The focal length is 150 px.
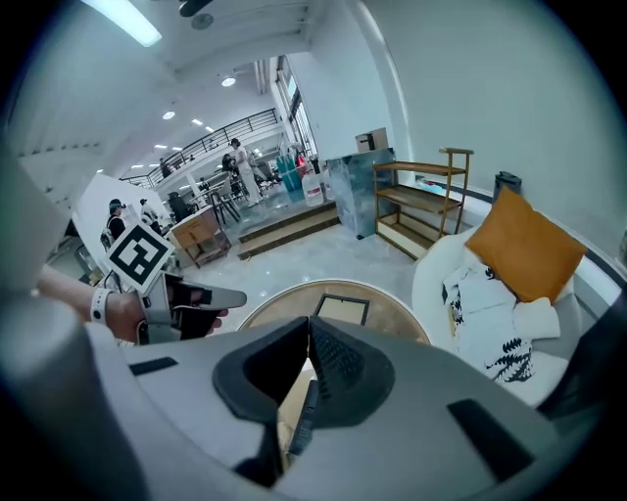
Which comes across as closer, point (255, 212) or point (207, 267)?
point (207, 267)

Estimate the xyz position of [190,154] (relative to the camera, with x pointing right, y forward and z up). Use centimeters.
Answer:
(-507.3, 448.2, 383.4)

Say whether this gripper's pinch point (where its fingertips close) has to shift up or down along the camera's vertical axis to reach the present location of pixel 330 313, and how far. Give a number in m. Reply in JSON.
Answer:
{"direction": "down", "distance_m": 0.153}

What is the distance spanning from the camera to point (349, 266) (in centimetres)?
120.4

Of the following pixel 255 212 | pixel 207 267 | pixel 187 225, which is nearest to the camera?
pixel 187 225

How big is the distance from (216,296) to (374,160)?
139.4 cm

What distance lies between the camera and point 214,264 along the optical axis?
1.996 metres

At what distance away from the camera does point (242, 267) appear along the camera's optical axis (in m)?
1.691

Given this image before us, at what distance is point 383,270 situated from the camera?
3.447 feet

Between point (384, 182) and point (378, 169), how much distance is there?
139 mm

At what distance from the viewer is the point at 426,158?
1.028 meters

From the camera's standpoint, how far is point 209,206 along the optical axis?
194.5 cm

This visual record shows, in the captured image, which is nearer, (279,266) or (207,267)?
(279,266)

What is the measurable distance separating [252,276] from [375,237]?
1.338 m

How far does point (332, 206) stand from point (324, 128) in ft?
4.936

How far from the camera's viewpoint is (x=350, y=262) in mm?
1236

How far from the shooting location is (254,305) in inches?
45.15

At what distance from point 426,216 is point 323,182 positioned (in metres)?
1.646

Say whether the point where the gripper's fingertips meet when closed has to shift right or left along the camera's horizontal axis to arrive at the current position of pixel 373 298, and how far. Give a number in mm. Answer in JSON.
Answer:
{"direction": "right", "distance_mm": 207}

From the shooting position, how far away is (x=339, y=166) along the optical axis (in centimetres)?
123.0

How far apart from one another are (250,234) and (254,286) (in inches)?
36.27

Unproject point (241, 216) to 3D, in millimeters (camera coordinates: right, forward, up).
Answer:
(-1444, 2792, 600)

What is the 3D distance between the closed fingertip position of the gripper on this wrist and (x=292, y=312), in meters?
0.510

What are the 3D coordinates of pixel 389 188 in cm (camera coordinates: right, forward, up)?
(69.1, 120.3, 52.6)

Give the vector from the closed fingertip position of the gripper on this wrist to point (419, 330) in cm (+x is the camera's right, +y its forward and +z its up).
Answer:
(28.1, 19.5, -16.3)

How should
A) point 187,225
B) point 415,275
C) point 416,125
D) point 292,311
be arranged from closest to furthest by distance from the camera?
1. point 292,311
2. point 415,275
3. point 416,125
4. point 187,225

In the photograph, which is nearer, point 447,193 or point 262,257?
point 447,193
